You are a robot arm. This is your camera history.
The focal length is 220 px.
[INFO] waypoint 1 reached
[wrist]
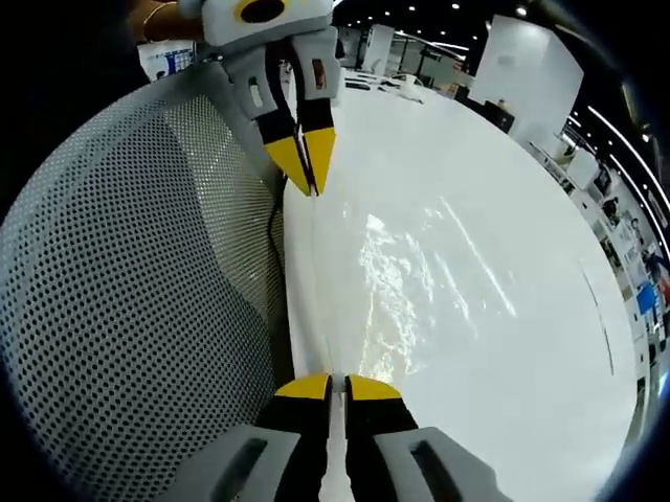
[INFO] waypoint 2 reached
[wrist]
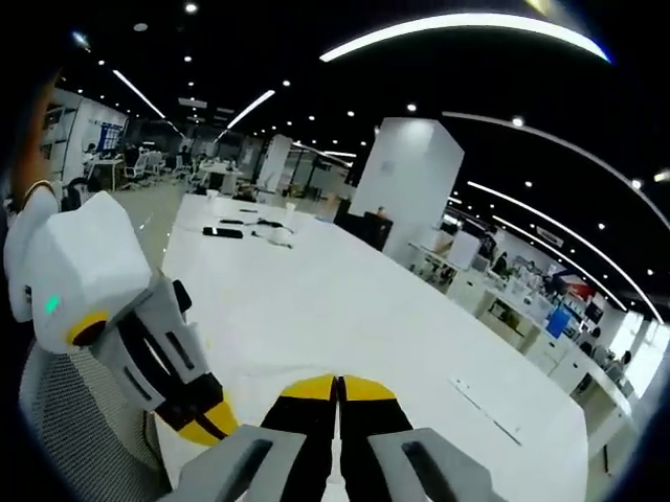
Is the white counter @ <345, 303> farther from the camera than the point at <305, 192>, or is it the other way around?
the point at <305, 192>
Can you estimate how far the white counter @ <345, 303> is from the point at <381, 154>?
roughly 281.8 centimeters
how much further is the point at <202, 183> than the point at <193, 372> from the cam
roughly 347.2 centimeters
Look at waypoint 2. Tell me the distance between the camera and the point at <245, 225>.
roughly 95.8 centimeters
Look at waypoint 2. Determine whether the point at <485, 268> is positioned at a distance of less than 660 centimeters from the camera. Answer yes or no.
yes
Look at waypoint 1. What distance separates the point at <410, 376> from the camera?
roughly 13.3 centimeters
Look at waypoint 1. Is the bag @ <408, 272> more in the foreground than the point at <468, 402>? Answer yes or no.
no
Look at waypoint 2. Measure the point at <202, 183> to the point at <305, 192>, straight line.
roughly 233.5 centimeters
